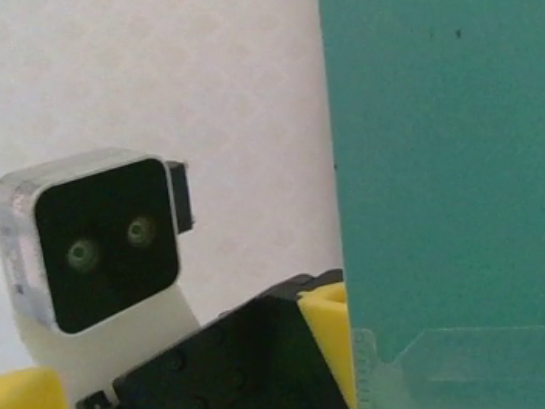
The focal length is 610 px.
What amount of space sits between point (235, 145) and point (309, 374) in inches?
21.90

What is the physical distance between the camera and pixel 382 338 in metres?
0.10

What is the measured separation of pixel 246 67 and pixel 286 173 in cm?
13.9

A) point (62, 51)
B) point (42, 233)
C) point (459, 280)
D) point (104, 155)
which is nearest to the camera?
point (459, 280)

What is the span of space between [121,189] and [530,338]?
0.12 metres

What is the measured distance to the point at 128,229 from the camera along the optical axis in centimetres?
17.5

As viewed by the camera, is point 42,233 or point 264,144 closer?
point 42,233

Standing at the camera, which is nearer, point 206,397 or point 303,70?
point 206,397

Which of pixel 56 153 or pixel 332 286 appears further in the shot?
pixel 56 153

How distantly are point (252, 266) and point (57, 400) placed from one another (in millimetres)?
665

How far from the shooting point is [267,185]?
29.62 inches

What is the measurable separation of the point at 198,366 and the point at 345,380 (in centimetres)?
4.4

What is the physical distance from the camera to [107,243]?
0.17 m

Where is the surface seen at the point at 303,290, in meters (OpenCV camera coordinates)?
(0.010, 0.028, 0.198)

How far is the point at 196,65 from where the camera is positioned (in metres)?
0.71

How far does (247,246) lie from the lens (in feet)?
2.48

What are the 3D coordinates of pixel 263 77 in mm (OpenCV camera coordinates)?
(-11, -154, 734)

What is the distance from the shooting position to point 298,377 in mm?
202

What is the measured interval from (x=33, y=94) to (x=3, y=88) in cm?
3.0

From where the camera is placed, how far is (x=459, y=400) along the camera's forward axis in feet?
0.35

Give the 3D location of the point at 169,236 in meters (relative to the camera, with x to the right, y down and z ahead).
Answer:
(-0.030, 0.009, 0.185)

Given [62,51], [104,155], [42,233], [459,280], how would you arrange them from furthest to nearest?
[62,51] > [104,155] > [42,233] > [459,280]

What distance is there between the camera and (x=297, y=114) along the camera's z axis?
2.460 ft
